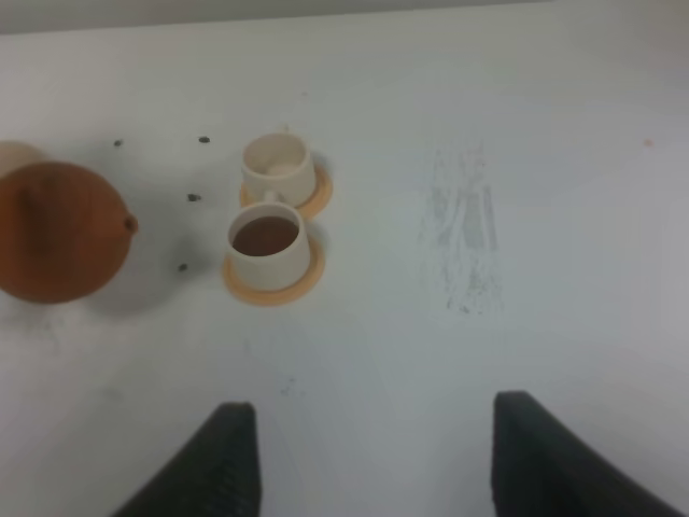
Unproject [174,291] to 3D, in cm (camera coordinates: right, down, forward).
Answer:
(-11.9, 2.0, 46.4)

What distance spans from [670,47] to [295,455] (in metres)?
0.500

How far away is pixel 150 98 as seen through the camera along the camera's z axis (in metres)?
0.624

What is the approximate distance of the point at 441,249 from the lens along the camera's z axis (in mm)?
467

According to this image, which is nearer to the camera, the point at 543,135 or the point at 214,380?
the point at 214,380

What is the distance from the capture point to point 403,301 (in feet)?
1.442

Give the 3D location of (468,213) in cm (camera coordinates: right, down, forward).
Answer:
(9.5, -3.7, 48.7)

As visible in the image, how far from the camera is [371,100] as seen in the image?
59.0cm

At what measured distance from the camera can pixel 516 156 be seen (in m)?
0.523

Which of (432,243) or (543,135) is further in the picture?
(543,135)

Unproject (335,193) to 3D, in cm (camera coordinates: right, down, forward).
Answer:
(-0.5, -5.5, 51.6)

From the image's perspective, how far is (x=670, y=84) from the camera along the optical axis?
563 millimetres

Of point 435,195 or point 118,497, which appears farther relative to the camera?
point 435,195

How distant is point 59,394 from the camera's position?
16.44 inches

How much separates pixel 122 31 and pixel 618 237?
0.551 meters

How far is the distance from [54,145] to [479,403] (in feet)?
1.438

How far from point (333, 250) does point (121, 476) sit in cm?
20.4

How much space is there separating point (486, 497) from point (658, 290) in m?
0.184

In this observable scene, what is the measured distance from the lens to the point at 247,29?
691 millimetres

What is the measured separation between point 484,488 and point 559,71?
1.297 feet

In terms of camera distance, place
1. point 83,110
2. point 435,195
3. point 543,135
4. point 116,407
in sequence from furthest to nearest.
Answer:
1. point 83,110
2. point 543,135
3. point 435,195
4. point 116,407

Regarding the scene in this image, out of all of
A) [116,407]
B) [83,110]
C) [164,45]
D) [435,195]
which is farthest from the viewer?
[164,45]

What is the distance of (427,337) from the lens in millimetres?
419
